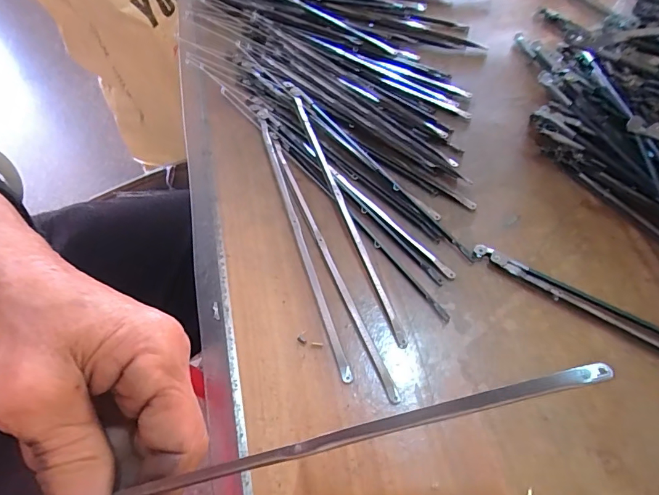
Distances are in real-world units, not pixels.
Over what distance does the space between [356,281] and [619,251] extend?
0.465 ft

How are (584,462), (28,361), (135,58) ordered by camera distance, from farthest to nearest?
1. (135,58)
2. (584,462)
3. (28,361)

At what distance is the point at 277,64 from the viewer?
1.022 feet

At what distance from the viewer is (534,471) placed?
6.81 inches

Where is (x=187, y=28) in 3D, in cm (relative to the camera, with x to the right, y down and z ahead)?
(-11.4, -17.6, 33.9)

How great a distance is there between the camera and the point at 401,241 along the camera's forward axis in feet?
0.76

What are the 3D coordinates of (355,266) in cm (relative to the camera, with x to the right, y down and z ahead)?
(1.4, 1.0, 22.7)

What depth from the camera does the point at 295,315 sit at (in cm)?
21.5

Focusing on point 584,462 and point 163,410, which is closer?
point 163,410

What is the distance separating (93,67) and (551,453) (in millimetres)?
998

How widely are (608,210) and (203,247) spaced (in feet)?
0.76

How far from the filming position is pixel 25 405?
0.438 feet

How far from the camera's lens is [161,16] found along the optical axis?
697mm

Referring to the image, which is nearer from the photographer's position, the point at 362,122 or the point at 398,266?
the point at 398,266

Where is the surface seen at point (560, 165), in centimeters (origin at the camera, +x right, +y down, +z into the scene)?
(14.0, -5.0, 25.6)

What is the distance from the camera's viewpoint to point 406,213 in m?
0.24

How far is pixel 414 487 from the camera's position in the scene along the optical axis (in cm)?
17.3

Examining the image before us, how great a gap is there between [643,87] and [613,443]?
0.553 ft

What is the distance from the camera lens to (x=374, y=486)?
0.17 meters

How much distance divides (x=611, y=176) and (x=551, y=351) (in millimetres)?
109

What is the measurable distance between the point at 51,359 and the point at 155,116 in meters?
0.92

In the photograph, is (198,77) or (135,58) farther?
(135,58)

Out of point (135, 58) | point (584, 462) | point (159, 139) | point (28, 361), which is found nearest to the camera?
point (28, 361)
